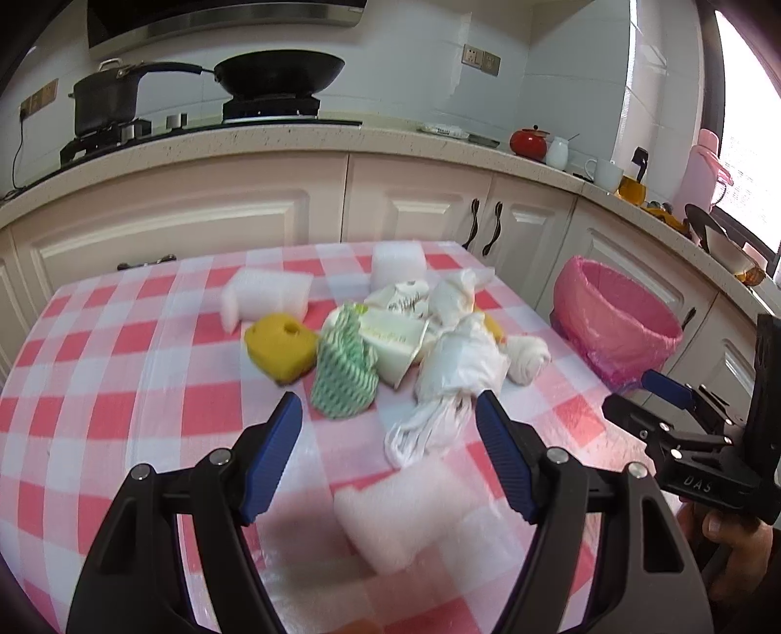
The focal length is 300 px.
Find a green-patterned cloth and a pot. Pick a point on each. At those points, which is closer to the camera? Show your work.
Green-patterned cloth: pixel (345, 379), depth ≈ 21.0 cm
Pot: pixel (527, 142), depth ≈ 81.7 cm
Compare the depths: 21.0 < 81.7
Closer: green-patterned cloth
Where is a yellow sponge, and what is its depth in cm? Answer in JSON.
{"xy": [280, 346], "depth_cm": 25.0}
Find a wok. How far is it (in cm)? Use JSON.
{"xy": [302, 73], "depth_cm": 44.3}
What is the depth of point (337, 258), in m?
0.46
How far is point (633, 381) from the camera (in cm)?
32.3
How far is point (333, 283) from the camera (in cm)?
39.5
